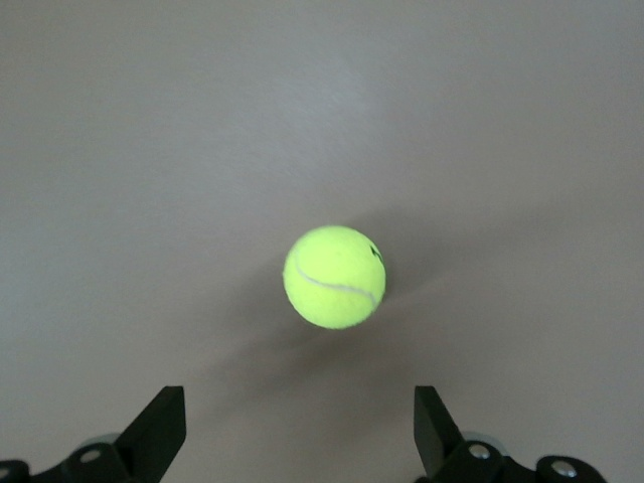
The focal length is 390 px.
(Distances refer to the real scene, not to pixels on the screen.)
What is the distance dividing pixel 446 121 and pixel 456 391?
0.185 metres

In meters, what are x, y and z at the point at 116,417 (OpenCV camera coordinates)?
(-0.146, 0.120, 0.271)

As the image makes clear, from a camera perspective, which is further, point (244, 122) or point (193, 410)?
point (193, 410)

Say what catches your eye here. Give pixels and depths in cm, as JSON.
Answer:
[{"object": "ball", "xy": [334, 277], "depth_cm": 20.6}]

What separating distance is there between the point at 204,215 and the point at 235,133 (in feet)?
0.188

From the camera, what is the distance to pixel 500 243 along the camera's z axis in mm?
258

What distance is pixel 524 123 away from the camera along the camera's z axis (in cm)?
24.4

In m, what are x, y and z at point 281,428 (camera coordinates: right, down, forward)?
(-0.031, 0.130, 0.277)

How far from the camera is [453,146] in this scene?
24.8cm

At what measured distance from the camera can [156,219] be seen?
0.842 ft

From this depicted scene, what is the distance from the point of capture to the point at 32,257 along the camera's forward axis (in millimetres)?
257

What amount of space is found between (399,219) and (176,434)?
0.177m

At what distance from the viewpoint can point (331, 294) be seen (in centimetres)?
20.7

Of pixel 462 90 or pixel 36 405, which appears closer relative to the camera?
pixel 462 90

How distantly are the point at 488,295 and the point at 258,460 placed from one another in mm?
200

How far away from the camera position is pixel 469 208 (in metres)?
0.255

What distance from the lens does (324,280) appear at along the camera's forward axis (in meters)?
0.206
